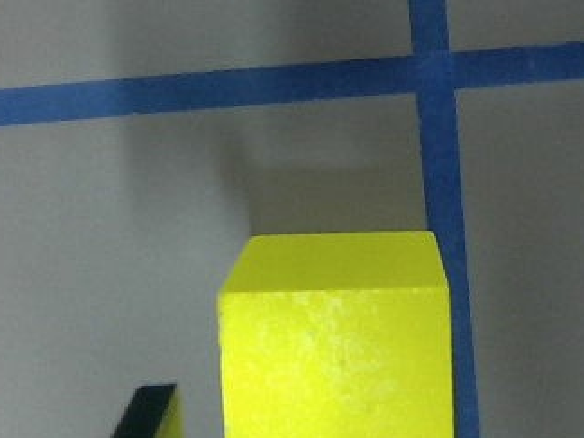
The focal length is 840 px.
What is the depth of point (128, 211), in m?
0.226
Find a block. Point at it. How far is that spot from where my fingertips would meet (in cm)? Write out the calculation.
Where the fingertips would meet: pixel (419, 404), depth ≈ 16.0 cm
Block: pixel (332, 318), depth ≈ 17.7 cm
Ahead = object depth - fingertip depth = 17.7 - 16.0 = 1.7 cm
Right of the fingertips ≈ -1.7 cm
Down from the fingertips ≈ -1.2 cm
Total distance = √(ahead² + right² + down²) = √(1.7² + (-1.7)² + (-1.2)²) = 2.7 cm
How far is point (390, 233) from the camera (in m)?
0.222
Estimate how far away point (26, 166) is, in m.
0.226
